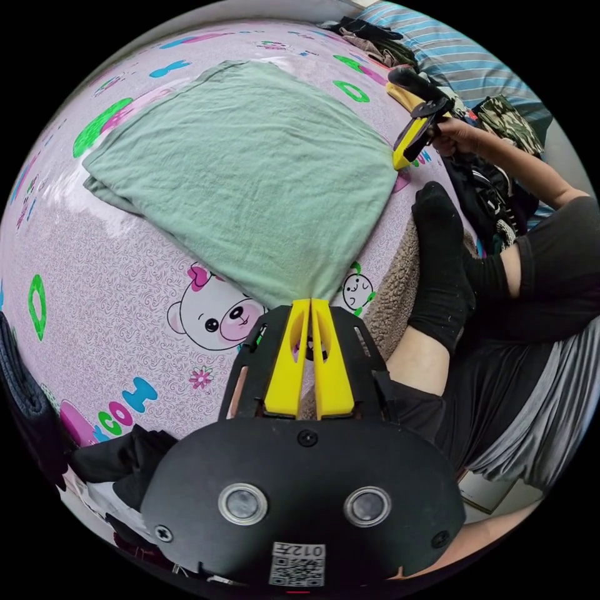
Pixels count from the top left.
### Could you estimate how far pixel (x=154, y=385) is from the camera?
5.4 inches.

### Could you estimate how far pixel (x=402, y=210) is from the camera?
9.0 inches.

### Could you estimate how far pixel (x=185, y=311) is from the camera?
5.7 inches.

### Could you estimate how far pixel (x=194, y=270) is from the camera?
5.7 inches.

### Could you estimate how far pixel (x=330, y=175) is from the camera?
6.7 inches.

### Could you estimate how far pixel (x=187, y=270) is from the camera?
5.7 inches.

